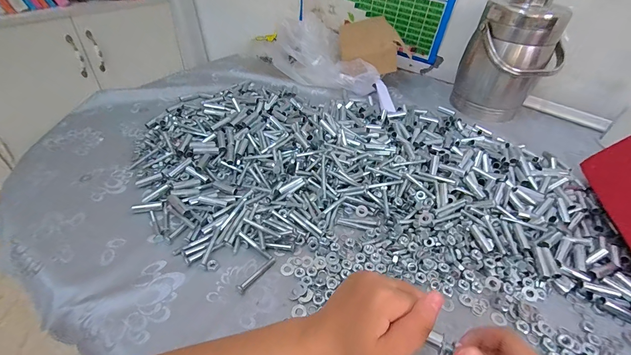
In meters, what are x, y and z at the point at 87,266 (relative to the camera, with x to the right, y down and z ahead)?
(-0.267, 0.104, 0.351)

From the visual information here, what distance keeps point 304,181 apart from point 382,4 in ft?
2.12

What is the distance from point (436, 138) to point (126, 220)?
0.51 meters

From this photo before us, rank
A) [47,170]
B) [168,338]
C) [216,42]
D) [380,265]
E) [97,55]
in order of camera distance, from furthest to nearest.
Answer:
[216,42] > [97,55] > [47,170] > [380,265] > [168,338]

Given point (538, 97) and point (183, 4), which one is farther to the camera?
point (183, 4)

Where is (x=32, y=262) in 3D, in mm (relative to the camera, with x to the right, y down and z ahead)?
(-334, 101, 353)

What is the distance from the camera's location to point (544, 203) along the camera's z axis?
17.40 inches

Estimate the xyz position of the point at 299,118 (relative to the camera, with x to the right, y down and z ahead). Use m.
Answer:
(-0.029, -0.111, 0.558)

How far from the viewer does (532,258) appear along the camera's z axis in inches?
14.80

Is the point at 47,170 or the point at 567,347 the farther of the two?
the point at 47,170

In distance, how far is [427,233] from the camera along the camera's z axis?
0.39 m

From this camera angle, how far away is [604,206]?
0.45 m

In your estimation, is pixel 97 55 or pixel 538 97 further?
pixel 97 55

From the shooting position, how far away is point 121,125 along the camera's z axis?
22.54 inches

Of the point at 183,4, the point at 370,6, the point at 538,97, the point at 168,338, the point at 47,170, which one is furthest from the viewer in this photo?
the point at 183,4

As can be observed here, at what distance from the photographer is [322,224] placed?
0.41m

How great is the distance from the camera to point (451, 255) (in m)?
0.38

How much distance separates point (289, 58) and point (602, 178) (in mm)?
677

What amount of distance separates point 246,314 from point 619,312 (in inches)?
16.81

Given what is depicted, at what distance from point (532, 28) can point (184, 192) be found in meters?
0.69

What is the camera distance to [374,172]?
468mm

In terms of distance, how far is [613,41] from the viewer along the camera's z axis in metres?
0.63

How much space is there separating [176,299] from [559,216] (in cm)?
52.0
